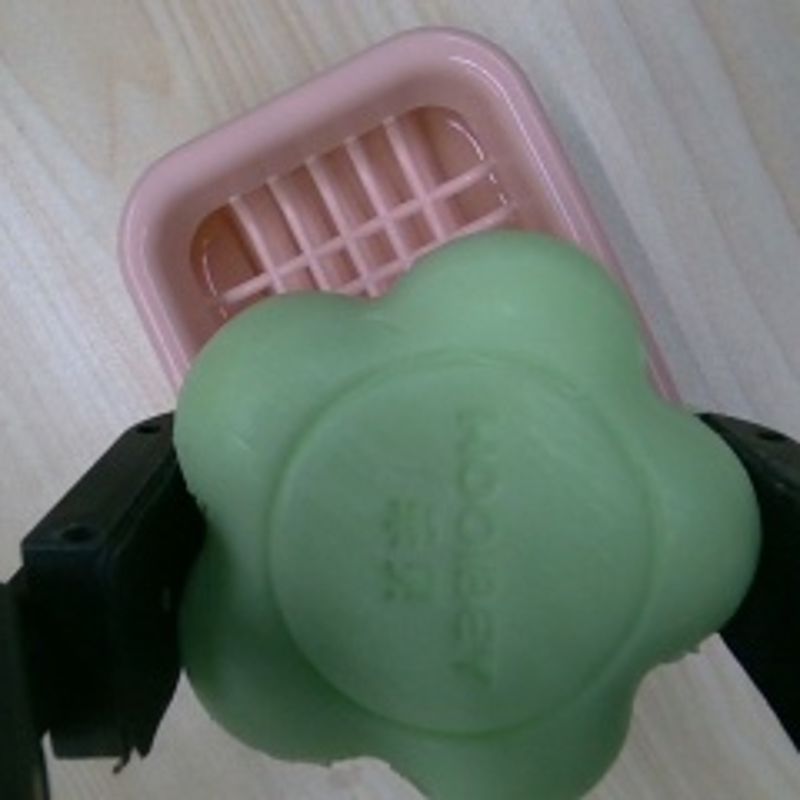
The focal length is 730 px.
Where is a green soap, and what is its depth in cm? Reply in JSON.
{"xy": [481, 548], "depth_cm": 6.9}
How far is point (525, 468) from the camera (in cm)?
6.8
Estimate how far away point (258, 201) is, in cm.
15.0
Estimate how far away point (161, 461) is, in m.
0.079
